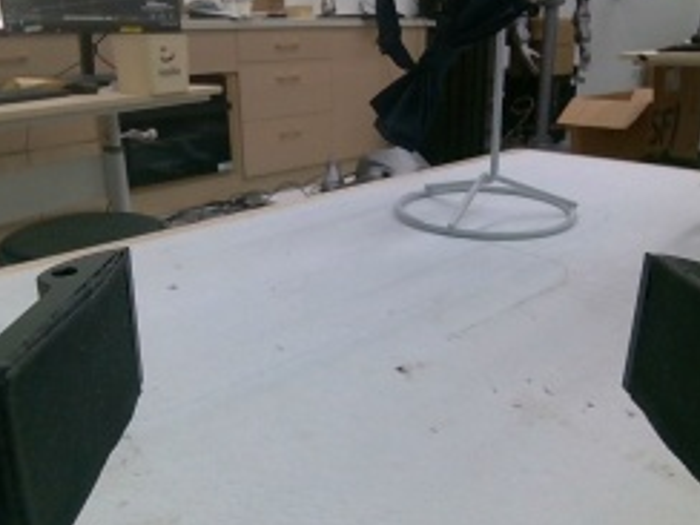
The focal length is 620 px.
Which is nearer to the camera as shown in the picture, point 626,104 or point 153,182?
point 626,104

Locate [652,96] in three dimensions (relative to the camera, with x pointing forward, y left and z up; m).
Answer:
(2.183, -1.042, 0.576)

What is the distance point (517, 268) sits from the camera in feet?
1.252

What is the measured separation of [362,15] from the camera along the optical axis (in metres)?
3.216

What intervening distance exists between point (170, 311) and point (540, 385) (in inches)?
7.35

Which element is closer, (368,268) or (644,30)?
(368,268)

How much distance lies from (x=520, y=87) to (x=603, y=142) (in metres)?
1.396

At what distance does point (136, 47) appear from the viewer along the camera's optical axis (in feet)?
5.010

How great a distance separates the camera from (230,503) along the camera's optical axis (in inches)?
7.53

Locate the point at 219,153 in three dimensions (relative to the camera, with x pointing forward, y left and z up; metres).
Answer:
(2.927, 0.622, 0.518)

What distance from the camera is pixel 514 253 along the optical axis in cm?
40.4

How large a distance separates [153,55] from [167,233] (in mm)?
1230

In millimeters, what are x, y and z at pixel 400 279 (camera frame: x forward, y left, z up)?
(363, -28, -10)

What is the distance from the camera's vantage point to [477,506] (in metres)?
0.191

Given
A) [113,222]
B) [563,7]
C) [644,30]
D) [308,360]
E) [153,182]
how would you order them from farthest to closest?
[644,30] > [563,7] > [153,182] > [113,222] > [308,360]

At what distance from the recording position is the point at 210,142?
2881 mm

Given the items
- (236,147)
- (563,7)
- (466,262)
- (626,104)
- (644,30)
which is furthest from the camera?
(644,30)

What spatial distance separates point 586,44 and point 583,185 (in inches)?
133.45

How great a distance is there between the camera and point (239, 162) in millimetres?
2972

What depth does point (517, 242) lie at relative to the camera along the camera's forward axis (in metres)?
0.424

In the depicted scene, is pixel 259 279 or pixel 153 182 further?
pixel 153 182

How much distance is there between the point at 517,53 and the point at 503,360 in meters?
3.401

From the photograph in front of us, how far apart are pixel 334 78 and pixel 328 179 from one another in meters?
0.620
